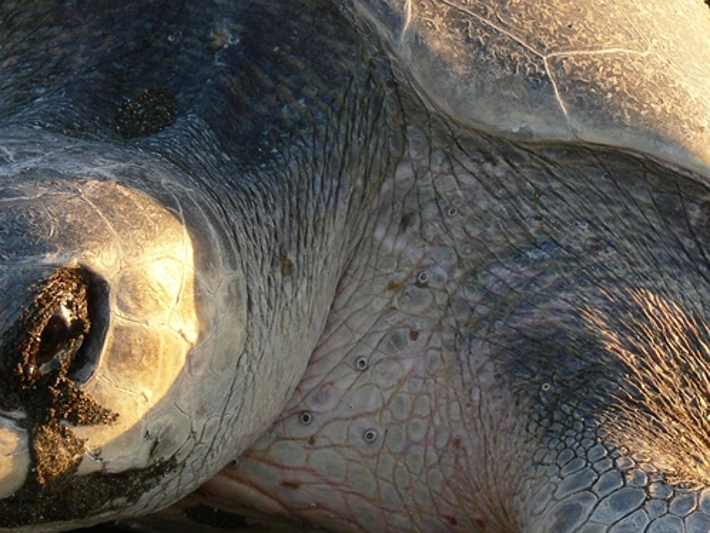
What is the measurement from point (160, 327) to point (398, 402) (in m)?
0.55

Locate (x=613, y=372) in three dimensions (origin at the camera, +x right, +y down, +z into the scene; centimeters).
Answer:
(39, 16, 228)

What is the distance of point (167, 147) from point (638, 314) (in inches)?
31.1

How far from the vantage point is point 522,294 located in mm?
2373

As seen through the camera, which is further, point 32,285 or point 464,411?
point 464,411

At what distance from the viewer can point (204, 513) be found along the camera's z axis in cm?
235

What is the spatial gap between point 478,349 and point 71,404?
757mm

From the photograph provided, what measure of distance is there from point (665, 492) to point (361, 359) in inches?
21.1

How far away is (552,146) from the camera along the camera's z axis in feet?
7.88

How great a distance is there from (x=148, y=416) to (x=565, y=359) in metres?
0.69

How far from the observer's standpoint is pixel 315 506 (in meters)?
2.35

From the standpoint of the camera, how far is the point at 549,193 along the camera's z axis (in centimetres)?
245

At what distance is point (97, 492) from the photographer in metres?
1.93

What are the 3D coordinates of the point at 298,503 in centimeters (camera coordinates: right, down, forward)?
(-9, 37, 234)

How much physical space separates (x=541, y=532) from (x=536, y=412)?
0.21 metres

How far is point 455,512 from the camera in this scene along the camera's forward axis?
2331 mm

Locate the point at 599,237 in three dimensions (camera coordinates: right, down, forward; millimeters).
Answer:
(395, -47, 2456)

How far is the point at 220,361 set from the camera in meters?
2.05

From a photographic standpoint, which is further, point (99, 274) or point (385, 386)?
point (385, 386)

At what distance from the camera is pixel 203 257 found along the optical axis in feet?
6.67
